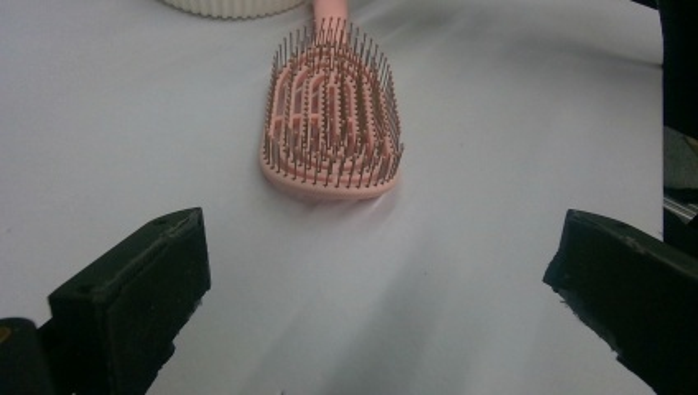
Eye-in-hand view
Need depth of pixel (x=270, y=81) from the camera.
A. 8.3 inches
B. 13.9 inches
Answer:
A
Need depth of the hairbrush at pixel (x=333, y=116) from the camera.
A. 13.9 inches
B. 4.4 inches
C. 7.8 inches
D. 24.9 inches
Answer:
C
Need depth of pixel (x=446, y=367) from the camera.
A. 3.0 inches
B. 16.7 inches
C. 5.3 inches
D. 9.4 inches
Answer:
C
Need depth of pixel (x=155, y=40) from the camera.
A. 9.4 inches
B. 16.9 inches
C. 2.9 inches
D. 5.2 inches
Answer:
A
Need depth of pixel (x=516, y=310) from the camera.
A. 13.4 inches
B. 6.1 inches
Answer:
B
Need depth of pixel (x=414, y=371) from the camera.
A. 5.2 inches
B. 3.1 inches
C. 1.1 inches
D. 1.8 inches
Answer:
A
